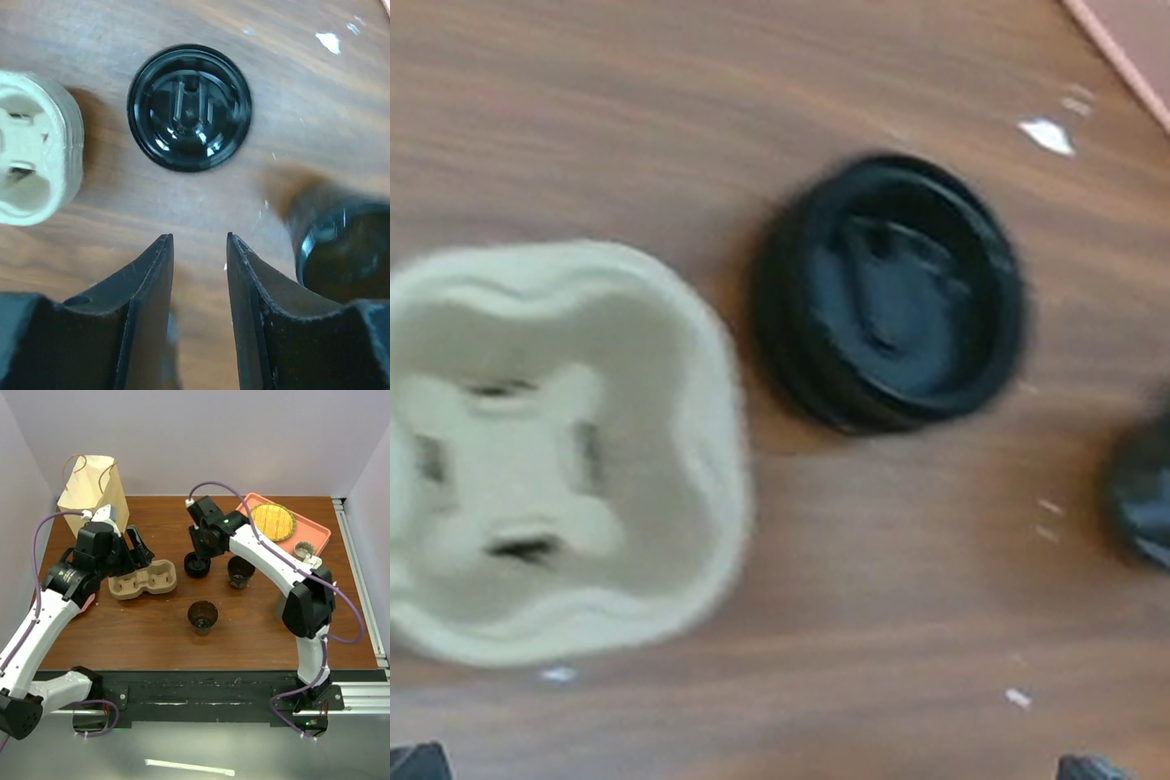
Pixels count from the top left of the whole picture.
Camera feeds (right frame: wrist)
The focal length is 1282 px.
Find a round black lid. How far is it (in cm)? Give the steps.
Location: (890, 338)
Edge pixels: (747, 328), (1018, 261)
Span in pixels = √((1018 - 747)² + (328 - 261)²) = 279 px
Actual span ≈ 9.4 cm
Depth = focal length × actual span / span in pixels = 1282 × 9.4 / 279 = 43.2 cm
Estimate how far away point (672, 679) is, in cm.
41.4
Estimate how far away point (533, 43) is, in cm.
40.2
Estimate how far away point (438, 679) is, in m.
0.380
